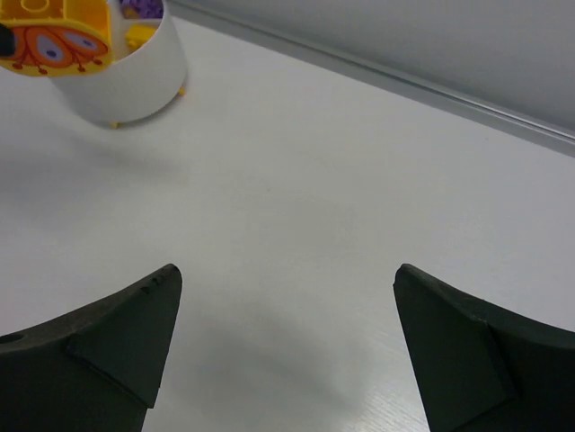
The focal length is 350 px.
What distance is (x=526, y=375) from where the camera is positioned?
6.6 centimetres

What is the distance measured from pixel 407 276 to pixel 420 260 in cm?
22.1

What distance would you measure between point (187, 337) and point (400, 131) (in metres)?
0.311

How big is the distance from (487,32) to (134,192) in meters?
0.425

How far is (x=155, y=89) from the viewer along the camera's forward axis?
1.298 ft

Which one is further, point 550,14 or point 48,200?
point 48,200

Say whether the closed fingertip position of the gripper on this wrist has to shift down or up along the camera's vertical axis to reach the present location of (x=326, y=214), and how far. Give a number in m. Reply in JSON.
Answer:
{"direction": "up", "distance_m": 0.026}

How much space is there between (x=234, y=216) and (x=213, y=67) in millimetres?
219

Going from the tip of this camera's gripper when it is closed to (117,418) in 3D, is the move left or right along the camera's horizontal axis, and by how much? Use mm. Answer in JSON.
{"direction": "left", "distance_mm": 44}

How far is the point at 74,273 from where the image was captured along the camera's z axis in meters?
0.353

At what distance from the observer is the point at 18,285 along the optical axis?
35.1 cm

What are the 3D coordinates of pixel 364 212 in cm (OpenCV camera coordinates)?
(7.7, -0.5, 36.1)

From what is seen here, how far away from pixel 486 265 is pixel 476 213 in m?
0.054

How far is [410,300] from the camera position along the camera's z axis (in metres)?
0.130

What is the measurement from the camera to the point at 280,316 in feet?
1.059

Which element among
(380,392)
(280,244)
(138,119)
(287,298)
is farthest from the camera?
(138,119)

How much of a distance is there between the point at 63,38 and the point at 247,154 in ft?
0.722

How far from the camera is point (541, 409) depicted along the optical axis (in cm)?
6.3

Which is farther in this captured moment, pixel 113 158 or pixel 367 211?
pixel 113 158

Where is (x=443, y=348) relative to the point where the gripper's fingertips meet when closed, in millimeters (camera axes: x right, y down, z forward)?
(47, 15, -47)

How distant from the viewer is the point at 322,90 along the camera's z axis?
0.434 metres

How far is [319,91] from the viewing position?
43.4 centimetres

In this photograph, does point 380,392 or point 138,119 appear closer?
point 380,392

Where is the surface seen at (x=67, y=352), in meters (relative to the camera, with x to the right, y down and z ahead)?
(-0.046, 0.028, 0.074)

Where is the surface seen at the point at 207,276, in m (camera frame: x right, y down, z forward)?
(-0.077, 0.057, 0.342)

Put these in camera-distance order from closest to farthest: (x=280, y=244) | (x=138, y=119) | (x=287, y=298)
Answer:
(x=287, y=298), (x=280, y=244), (x=138, y=119)

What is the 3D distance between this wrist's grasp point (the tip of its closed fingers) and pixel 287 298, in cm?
18.8
